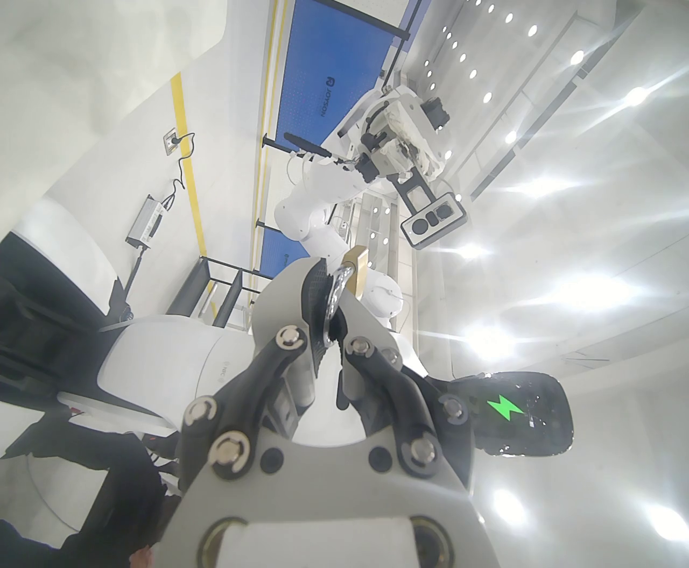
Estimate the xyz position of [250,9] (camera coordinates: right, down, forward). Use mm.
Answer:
(-614, -1993, 1725)

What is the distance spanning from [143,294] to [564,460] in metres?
4.575

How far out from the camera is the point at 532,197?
175.84 inches

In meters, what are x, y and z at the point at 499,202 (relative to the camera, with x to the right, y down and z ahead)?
(3.357, -1.647, 5.135)

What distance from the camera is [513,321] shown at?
13.483ft

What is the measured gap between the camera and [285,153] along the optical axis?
334.2 cm

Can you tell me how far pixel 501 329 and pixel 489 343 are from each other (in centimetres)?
31.7

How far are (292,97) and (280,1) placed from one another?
80.3 centimetres

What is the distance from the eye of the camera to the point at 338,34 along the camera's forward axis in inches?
89.17

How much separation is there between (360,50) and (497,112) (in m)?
5.158

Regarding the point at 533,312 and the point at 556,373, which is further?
the point at 533,312

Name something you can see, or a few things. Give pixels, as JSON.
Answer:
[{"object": "ceiling", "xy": [592, 214]}]

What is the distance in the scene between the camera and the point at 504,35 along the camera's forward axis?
568.5cm

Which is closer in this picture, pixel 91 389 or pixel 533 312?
pixel 91 389

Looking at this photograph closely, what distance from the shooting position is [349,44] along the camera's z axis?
2321 millimetres

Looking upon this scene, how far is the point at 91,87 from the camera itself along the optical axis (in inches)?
9.78

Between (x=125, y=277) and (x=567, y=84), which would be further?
(x=567, y=84)

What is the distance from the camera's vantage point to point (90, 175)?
96.2cm
